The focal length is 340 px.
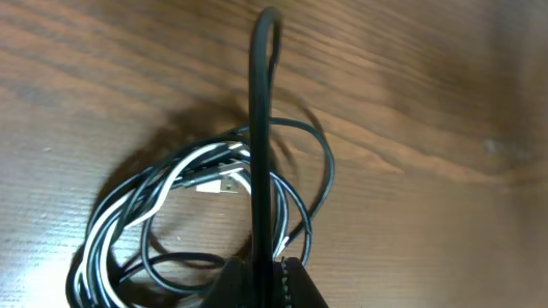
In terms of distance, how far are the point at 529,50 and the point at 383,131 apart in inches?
8.27

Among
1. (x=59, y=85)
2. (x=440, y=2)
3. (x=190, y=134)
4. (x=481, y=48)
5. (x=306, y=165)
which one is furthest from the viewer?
(x=481, y=48)

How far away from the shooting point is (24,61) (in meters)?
0.179

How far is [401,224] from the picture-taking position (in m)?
0.318

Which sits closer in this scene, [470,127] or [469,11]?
[469,11]

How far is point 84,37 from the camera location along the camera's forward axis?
18.9 centimetres

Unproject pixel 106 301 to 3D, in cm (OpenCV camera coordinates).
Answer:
(-10.0, 8.7, 19.5)

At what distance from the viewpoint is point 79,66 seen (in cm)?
19.0

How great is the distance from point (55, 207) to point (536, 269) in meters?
0.529

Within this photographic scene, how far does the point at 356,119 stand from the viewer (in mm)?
278

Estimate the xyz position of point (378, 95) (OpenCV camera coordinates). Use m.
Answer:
(0.087, -0.049, 0.284)

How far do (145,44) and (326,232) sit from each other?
196 mm

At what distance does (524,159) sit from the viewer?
0.385 metres

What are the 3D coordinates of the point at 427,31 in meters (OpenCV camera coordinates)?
(0.134, -0.107, 0.297)

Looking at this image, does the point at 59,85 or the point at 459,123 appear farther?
the point at 459,123

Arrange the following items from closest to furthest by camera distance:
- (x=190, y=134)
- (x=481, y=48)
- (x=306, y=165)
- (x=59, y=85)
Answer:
(x=59, y=85)
(x=190, y=134)
(x=306, y=165)
(x=481, y=48)

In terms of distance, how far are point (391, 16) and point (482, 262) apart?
29.1cm

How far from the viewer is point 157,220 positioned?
0.727ft

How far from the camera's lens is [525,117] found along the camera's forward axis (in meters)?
0.375

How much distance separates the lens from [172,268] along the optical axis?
0.758 feet

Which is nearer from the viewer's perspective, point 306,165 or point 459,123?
point 306,165

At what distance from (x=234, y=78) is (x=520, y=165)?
0.349 metres

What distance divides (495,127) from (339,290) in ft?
0.775
